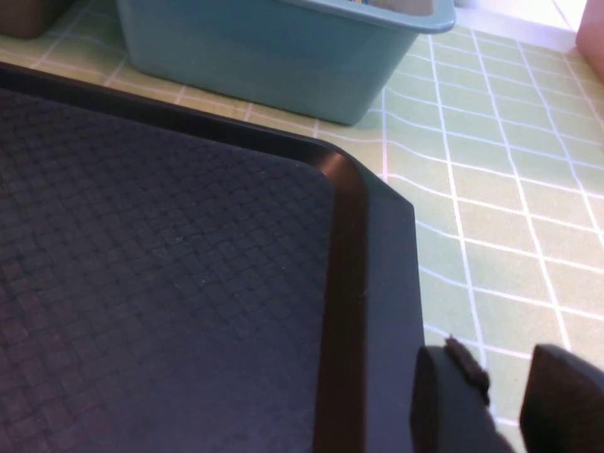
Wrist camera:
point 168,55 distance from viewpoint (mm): 384
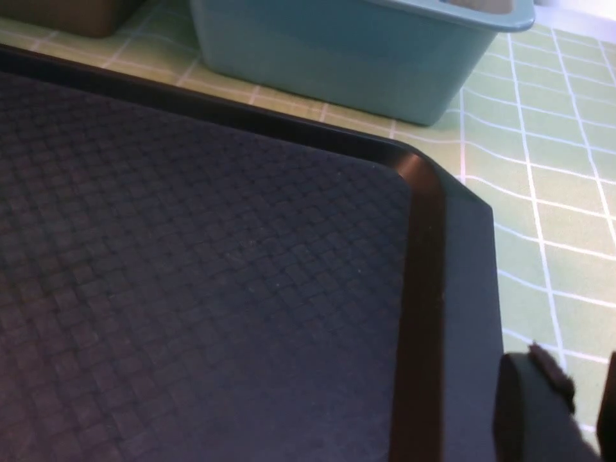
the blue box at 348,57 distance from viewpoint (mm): 368
